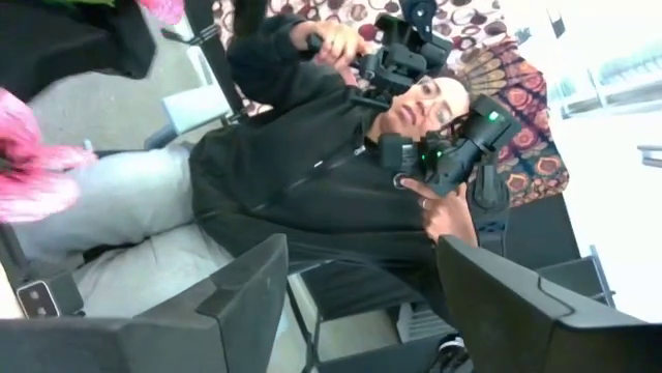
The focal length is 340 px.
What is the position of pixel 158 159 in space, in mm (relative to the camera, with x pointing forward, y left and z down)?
(773, 406, -71)

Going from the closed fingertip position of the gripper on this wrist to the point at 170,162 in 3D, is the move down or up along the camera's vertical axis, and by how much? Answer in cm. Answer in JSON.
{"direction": "up", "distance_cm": 8.4}

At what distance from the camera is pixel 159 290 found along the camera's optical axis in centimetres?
69.3

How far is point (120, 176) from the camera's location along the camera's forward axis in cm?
69.7

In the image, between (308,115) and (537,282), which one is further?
(308,115)

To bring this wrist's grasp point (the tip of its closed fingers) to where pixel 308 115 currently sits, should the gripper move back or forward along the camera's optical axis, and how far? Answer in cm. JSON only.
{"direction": "forward", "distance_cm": 56.4}

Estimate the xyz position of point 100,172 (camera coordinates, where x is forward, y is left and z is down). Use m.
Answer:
(0.677, 0.475, -0.035)

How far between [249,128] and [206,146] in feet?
0.430

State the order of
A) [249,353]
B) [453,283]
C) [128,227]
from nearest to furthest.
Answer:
1. [249,353]
2. [453,283]
3. [128,227]

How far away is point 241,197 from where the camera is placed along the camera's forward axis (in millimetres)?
735

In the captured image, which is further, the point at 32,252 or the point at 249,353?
the point at 32,252

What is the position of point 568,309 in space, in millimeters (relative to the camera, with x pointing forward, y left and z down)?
(60, -43, 22)

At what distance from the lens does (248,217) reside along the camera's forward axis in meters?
0.726

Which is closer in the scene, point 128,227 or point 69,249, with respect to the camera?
point 69,249

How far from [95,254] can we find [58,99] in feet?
2.803

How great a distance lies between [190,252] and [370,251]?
424mm

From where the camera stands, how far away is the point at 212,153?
77.7 centimetres

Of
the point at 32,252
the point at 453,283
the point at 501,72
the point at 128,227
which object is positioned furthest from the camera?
the point at 501,72

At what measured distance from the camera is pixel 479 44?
1287 millimetres

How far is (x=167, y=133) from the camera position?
872 mm

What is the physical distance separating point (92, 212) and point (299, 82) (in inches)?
18.88

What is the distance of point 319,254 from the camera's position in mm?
678

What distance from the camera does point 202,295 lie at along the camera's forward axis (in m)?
0.065

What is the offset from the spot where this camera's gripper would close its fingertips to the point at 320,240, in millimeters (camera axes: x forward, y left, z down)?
(564, 38, 83)

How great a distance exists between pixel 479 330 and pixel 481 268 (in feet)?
0.051

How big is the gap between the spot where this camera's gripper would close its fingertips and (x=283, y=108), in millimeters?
631

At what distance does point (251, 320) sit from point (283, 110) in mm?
667
